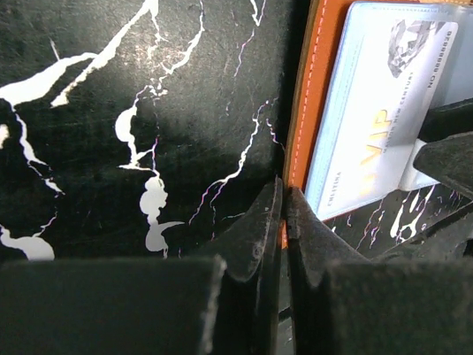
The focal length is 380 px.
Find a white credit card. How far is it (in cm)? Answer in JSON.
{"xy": [398, 35], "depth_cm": 13.7}
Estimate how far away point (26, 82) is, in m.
0.081
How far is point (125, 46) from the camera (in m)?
0.091
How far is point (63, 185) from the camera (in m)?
0.096
